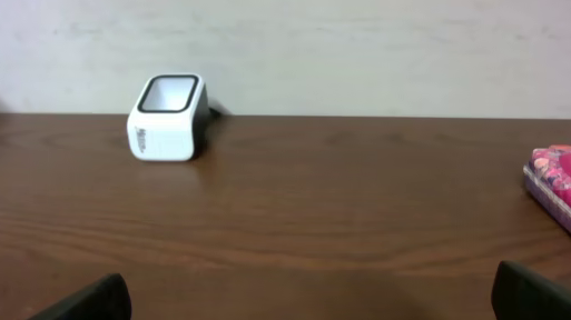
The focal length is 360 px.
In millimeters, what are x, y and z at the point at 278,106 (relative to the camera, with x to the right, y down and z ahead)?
(-10, -90, 613)

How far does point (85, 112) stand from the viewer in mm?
667

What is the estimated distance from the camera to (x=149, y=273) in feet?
1.05

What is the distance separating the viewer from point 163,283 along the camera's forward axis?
0.31 m

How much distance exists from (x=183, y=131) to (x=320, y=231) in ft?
0.75

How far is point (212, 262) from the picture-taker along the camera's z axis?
0.33 meters

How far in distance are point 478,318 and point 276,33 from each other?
0.46 m

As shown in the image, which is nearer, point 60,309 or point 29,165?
point 60,309

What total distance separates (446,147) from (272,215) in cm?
27.6

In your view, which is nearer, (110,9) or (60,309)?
(60,309)

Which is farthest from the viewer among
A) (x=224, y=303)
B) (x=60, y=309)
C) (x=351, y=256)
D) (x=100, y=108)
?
(x=100, y=108)

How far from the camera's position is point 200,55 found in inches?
23.12

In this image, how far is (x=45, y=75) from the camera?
64.0 centimetres

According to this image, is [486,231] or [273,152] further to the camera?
[273,152]

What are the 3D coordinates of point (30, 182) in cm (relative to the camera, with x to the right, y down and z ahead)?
(-32.0, 2.9, 46.5)

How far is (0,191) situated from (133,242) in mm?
222

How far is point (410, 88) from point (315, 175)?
0.24 metres

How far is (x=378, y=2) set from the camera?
515 mm

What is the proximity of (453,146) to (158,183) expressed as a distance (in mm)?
398

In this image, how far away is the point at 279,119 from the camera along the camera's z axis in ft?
1.98

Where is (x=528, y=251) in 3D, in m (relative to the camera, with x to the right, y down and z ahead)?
(0.222, 0.084, 0.315)

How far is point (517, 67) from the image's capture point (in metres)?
0.53

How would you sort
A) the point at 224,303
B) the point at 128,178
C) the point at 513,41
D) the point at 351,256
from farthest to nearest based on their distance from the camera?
the point at 513,41 → the point at 128,178 → the point at 351,256 → the point at 224,303
